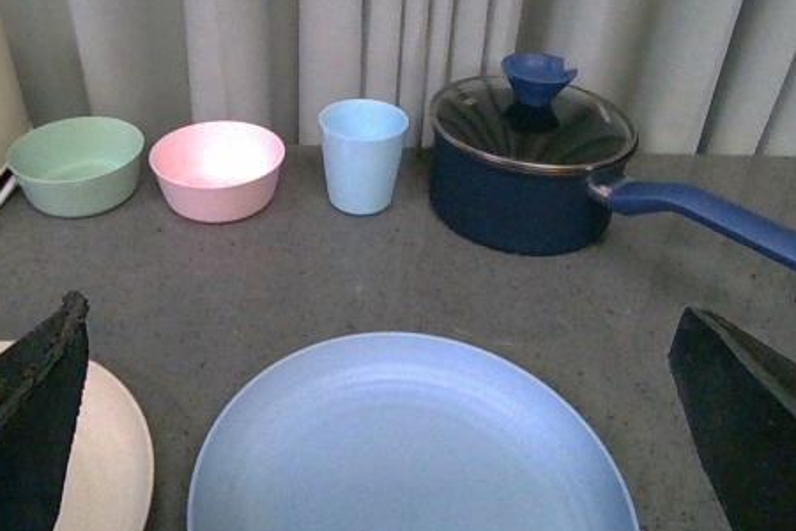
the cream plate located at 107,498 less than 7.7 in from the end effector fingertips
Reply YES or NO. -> NO
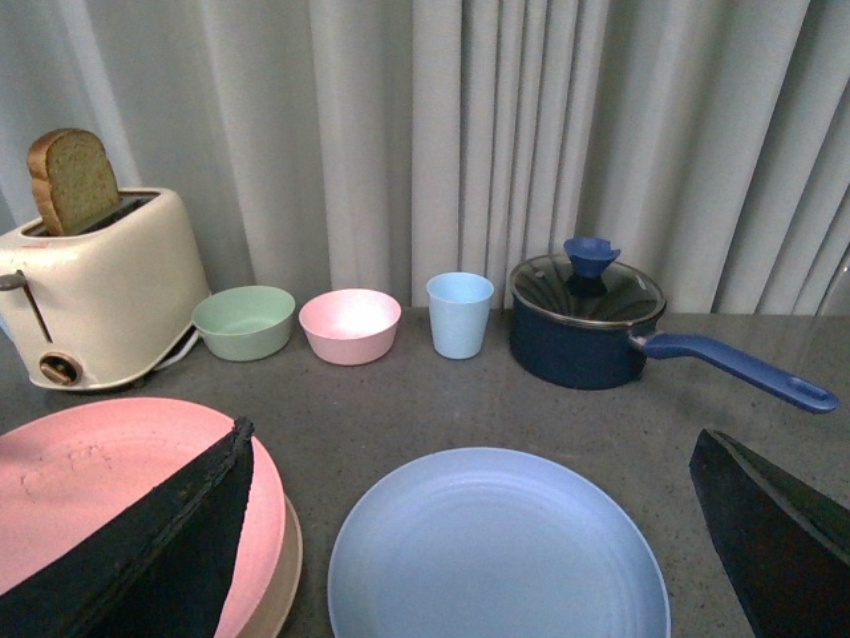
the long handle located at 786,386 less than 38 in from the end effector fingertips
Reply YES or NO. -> YES
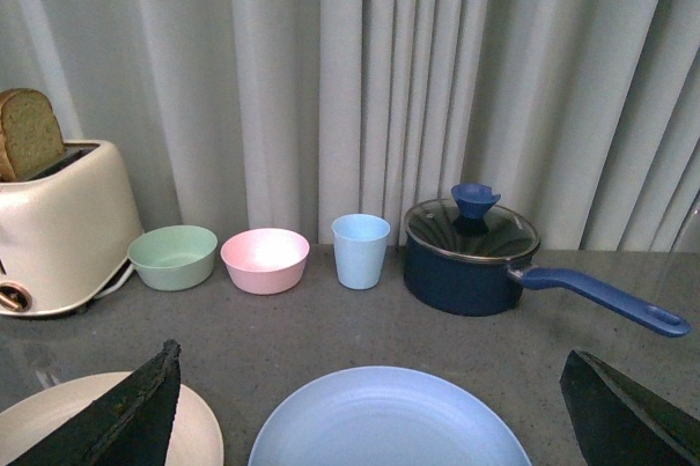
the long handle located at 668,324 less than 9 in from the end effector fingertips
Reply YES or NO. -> NO
